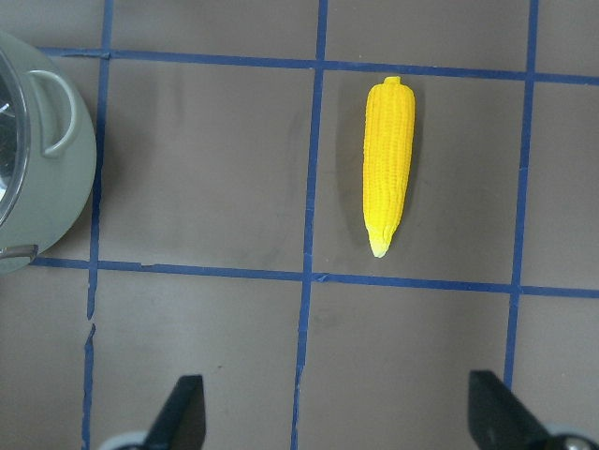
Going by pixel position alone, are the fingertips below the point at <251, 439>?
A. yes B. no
B

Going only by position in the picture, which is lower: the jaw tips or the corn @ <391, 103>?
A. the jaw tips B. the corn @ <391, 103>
A

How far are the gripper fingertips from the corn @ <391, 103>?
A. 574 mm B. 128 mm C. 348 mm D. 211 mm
C

